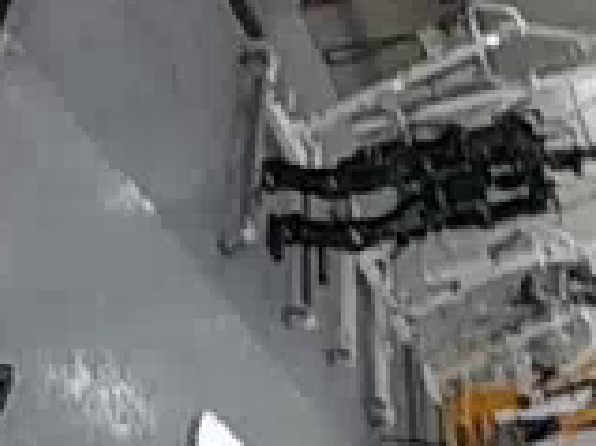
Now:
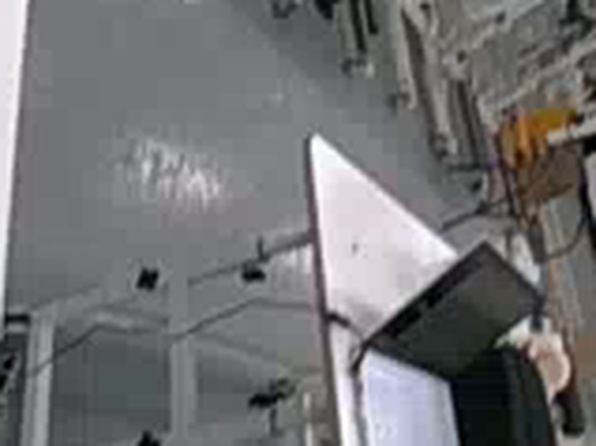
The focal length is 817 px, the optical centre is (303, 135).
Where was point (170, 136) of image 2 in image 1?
[76, 369]
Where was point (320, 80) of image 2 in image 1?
[255, 327]
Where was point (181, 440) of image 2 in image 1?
out of view
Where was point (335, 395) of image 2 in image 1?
out of view
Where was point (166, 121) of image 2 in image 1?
[75, 352]
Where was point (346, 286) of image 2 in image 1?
out of view
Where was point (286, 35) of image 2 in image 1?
[229, 274]
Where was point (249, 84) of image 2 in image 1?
[178, 321]
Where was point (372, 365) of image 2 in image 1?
out of view
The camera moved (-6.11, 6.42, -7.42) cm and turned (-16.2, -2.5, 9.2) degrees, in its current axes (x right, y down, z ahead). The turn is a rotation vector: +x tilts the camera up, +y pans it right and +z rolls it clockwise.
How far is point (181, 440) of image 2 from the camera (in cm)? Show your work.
Match in image 1: out of view, so can't triangulate
Estimated depth ~ 120.4 cm
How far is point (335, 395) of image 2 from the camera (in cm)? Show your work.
Match in image 1: out of view, so can't triangulate
Estimated depth ~ 102.1 cm
